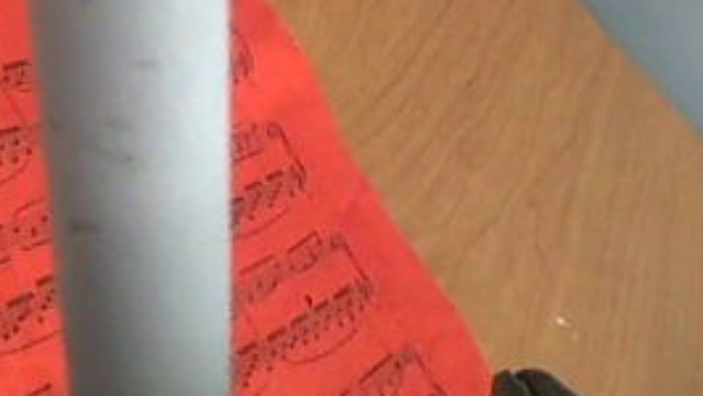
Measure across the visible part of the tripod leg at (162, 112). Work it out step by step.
True size ≈ 1.2 cm
Endpoints: (43, 112), (228, 112)
Size in the image = 228 - 43 = 185 px
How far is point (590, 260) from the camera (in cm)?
47.0
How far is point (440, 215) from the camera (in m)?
0.420
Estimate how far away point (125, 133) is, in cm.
6.5
